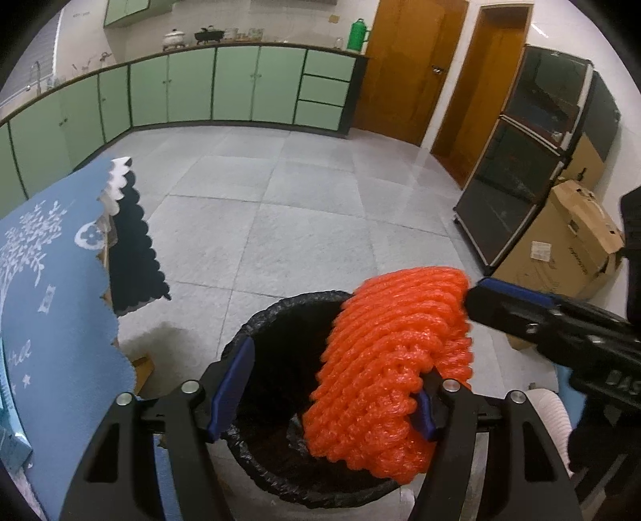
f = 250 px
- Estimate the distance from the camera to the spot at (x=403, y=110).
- It's about 203 centimeters away.
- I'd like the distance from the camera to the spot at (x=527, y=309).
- Close to 8 centimeters.
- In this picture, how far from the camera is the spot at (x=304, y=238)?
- Roughly 94 centimeters.
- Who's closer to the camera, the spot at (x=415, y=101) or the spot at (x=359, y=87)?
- That's the spot at (x=359, y=87).
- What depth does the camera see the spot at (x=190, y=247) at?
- 81 centimeters.
